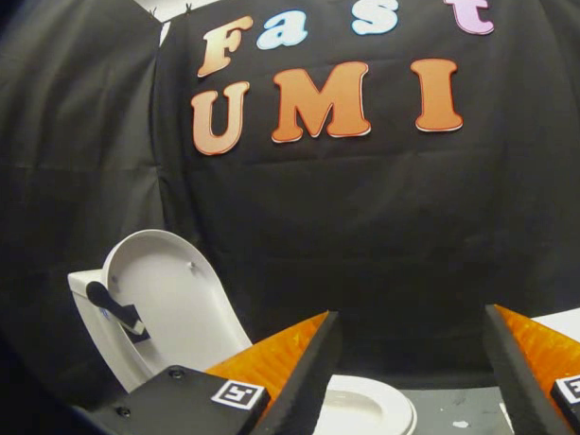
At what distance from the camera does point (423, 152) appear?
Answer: 100.3 centimeters
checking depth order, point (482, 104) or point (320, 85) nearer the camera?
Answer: point (482, 104)
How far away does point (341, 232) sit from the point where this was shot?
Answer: 113.6 centimeters
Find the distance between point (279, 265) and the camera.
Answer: 126.6 centimeters
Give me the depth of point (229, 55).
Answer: 136.3 centimeters
